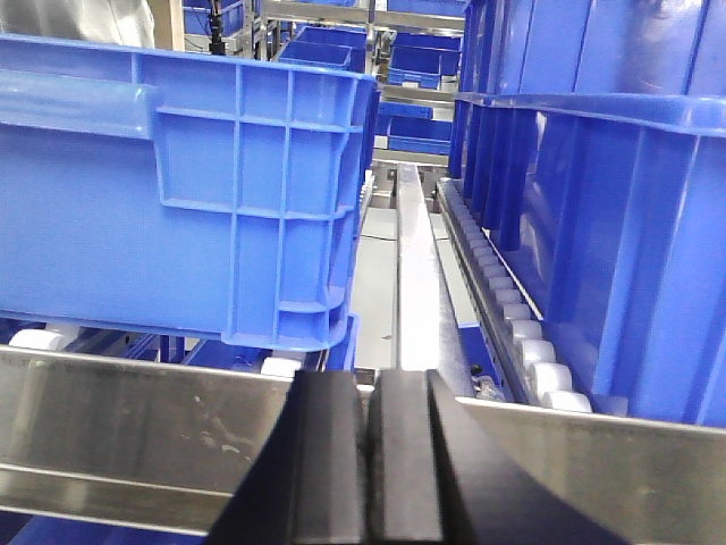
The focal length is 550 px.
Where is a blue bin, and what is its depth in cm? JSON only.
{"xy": [190, 192], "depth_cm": 30.2}
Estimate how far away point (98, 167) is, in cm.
29.8
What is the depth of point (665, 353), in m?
0.277
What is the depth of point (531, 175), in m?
0.509
